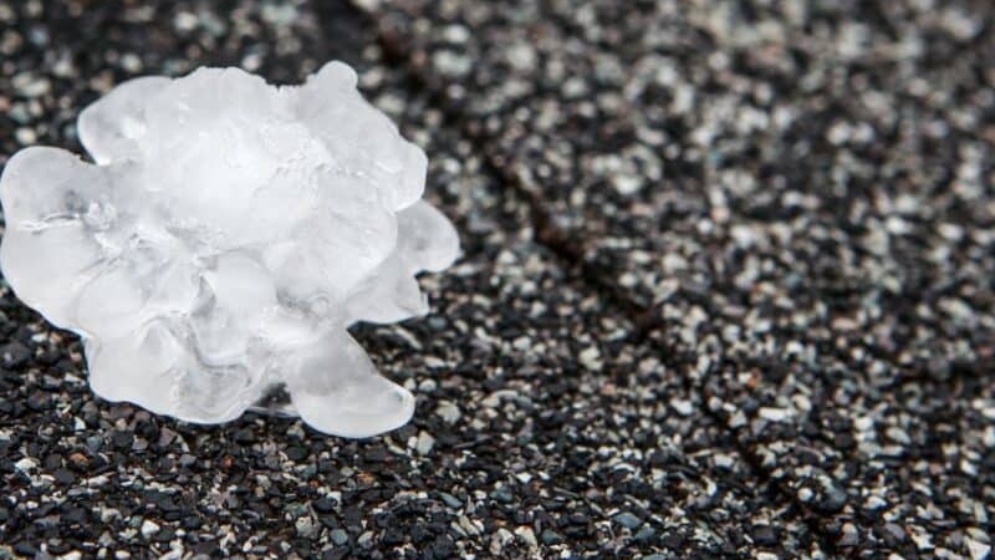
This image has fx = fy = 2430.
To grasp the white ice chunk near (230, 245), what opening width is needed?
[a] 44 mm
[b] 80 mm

a

